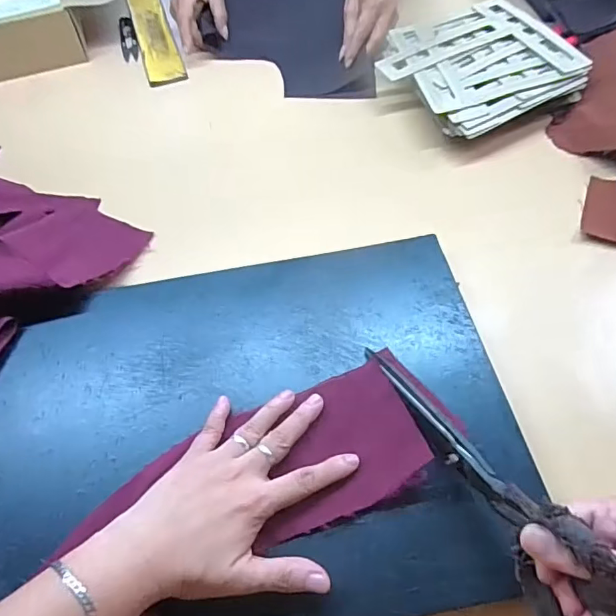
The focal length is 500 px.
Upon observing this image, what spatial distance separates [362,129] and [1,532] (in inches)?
19.98

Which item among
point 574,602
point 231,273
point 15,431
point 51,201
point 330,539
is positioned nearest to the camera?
point 574,602

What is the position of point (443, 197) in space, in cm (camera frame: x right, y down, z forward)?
(13.5, -11.0, 51.4)

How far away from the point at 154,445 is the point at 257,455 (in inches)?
3.34

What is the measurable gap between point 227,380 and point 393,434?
0.446 feet

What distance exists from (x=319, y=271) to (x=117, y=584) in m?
0.283

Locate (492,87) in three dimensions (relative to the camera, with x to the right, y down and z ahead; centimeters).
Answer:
(19.3, -23.2, 55.0)

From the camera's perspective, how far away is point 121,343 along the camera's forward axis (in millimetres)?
418

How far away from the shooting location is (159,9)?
2.301 feet

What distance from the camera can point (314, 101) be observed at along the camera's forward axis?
2.005ft

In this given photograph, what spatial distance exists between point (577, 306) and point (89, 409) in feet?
1.383

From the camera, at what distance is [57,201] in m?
0.514

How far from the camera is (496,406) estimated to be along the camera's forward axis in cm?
38.1

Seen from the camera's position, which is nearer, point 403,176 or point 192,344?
point 192,344

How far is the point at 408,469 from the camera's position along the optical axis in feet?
1.153

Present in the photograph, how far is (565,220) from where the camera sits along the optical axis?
50.6cm

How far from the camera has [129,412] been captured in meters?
0.385

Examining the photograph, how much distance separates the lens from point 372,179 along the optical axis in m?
0.535

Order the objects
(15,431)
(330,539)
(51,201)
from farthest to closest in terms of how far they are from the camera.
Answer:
1. (51,201)
2. (15,431)
3. (330,539)

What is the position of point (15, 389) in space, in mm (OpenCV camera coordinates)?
(-233, 65, 392)

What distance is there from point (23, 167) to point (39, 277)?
8.06 inches

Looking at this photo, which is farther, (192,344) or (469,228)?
(469,228)

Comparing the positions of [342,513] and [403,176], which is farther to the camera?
[403,176]
